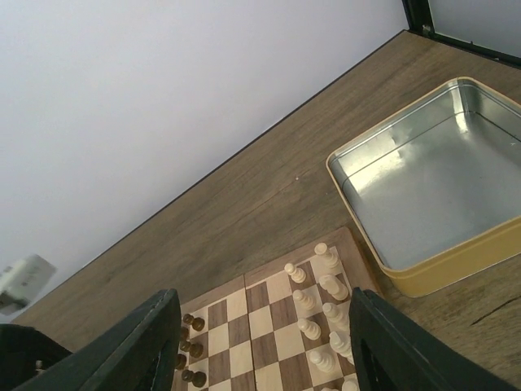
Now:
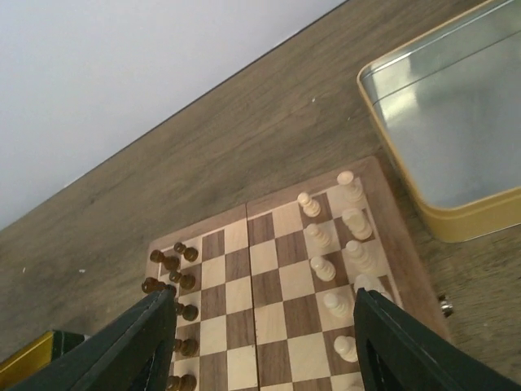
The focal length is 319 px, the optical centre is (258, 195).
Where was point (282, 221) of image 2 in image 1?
[275, 288]
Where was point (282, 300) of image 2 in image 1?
[277, 361]
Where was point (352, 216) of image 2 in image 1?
[327, 281]
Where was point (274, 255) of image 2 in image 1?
[269, 319]
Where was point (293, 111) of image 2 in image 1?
[281, 188]
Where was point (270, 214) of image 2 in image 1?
[264, 283]
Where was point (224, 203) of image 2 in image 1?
[226, 274]
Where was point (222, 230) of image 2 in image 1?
[225, 300]
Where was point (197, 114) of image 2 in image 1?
[200, 194]
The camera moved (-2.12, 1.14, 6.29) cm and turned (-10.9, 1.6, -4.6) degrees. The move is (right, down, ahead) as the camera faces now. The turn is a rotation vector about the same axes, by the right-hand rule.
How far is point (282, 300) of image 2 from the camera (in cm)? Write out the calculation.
In image 1: (277, 361)
Lens distortion: small
Without the rotation = (277, 361) rotated by (10.9, -1.6, 4.6) degrees = (257, 291)
Parallax in x = 257 - 282 = -25 px
Pixels from centre = 257 - 258 = -1 px
Depth = (focal length * move right - pixels from centre * move ahead) / parallax = (319 * (-2.12) - (-1) * 6.29) / (-25) = (-676.28 - (-6.29)) / (-25) = -669.99 / (-25) = 26.8 cm
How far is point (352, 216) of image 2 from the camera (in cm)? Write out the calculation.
In image 1: (327, 281)
Lens distortion: small
Without the rotation = (327, 281) rotated by (10.9, -1.6, 4.6) degrees = (311, 223)
Parallax in x = 311 - 352 = -41 px
Pixels from centre = 311 - 258 = 53 px
Depth = (focal length * move right - pixels from centre * move ahead) / parallax = (319 * (-2.12) - 53 * 6.29) / (-41) = (-676.28 - 333.37) / (-41) = -1009.65 / (-41) = 24.6 cm
